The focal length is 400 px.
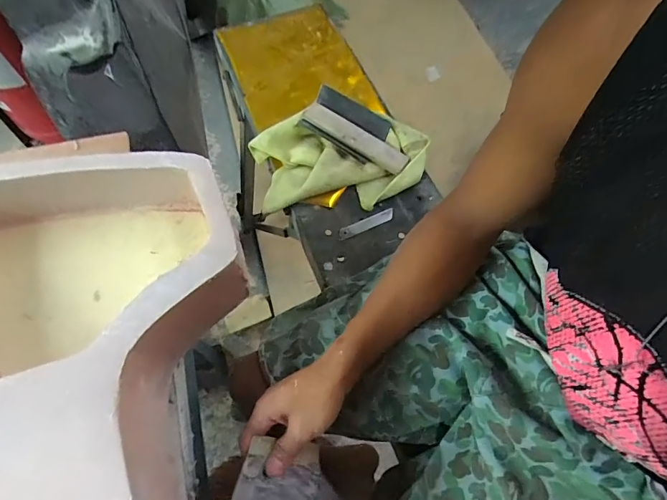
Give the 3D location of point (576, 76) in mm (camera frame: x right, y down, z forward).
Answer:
(159, -113, 262)

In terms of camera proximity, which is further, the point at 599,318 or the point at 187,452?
the point at 187,452

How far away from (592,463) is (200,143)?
4.460ft

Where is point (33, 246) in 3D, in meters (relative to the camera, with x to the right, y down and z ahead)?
(-0.376, -0.004, 0.504)

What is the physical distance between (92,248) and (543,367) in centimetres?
53.3

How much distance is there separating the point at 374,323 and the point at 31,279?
411 millimetres

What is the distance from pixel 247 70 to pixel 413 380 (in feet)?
2.416

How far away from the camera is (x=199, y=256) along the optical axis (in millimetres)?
424

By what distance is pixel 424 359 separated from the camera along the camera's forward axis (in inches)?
18.13

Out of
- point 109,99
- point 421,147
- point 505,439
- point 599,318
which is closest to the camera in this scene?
point 599,318

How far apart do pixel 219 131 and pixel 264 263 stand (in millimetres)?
593

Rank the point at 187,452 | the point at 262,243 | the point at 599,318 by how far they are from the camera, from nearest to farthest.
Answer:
the point at 599,318 < the point at 187,452 < the point at 262,243

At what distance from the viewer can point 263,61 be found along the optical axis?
0.859m

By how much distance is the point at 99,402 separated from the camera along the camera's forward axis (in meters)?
0.357

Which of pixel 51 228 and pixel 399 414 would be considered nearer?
pixel 399 414

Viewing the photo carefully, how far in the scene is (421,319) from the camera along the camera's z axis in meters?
0.484

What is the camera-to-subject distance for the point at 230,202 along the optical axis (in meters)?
1.484

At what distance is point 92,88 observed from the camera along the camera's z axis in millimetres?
779

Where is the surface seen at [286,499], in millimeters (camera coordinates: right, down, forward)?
(-48, 257, 413)

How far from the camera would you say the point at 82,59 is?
2.595 ft

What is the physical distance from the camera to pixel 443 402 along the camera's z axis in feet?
1.525

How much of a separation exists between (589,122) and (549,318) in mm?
193

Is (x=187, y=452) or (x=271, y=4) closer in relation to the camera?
(x=187, y=452)
